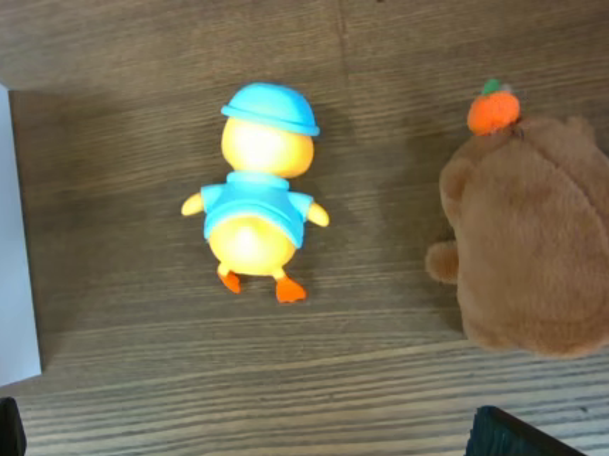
1. To crop the brown plush toy out of the photo while keeping the blue hat, which edge should you trim from: bottom or top?
bottom
2. In a NumPy image array indexed as img[row, col] with row 0 at the top, is the row index of the duck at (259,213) larger than that of the blue hat?
yes
3. If you faced the camera, which of your ears, left or right, would be nearer to the brown plush toy?
left
4. Turning the picture a quarter turn clockwise, is the duck then below or above the orange ball?
above
5. If one were laid flat on top of the other, which could end up completely hidden from above, the brown plush toy or the blue hat?
the blue hat
6. For someone facing the lens head-on, which arm, left or right, would have to reach across their body to touch the orange ball?
right
